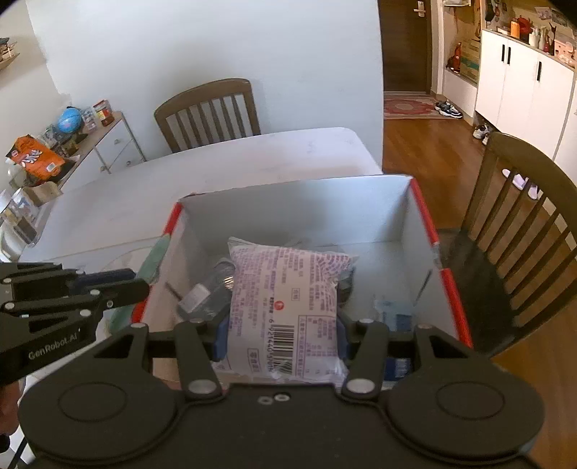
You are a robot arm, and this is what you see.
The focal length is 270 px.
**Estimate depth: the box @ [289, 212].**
About 32.0 cm.

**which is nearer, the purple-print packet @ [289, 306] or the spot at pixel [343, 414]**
The spot at pixel [343, 414].

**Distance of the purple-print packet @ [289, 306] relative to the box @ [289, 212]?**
About 21.4 cm.

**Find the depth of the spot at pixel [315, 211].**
About 31.6 cm.

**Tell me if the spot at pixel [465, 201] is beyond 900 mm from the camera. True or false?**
True.

